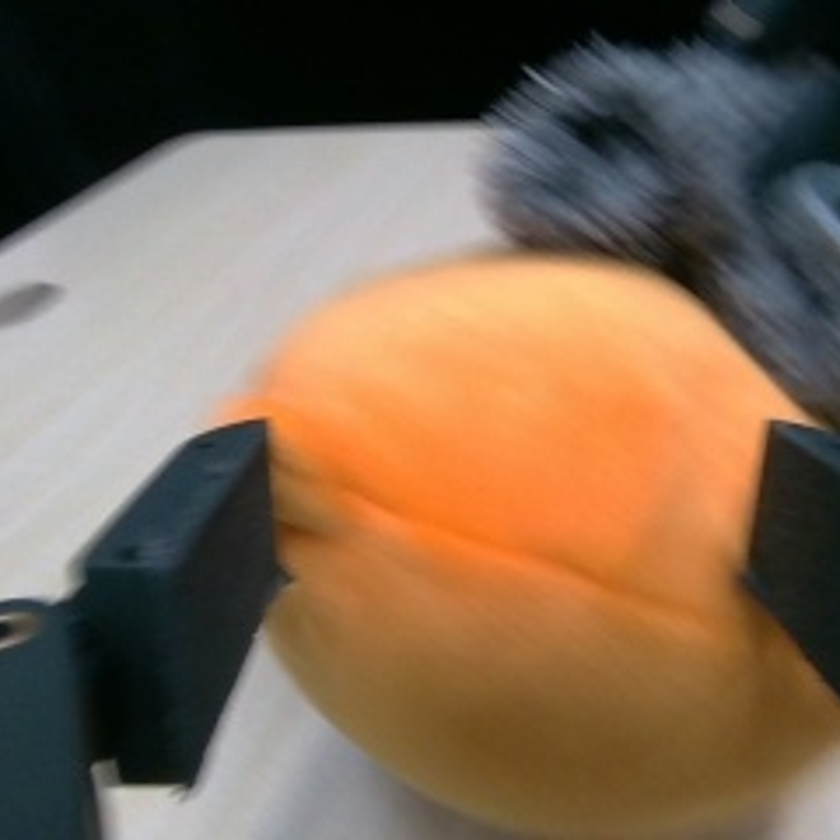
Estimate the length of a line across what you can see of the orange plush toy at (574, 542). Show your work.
Physical size ≈ 6.1 cm
Edge pixels: (292, 583), (749, 517)
Apparent size = √((749 − 292)² + (583 − 517)²) = 462 px
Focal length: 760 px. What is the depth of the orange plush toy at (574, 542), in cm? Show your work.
Distance = focal length × physical size ÷ apparent size = 760 × 6.1 ÷ 462 = 10.0 cm
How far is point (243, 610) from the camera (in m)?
0.084
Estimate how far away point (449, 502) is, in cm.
10.1
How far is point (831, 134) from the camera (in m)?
0.141
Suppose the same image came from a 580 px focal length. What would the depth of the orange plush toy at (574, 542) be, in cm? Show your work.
Distance = focal length × physical size ÷ apparent size = 580 × 6.1 ÷ 462 = 7.7 cm
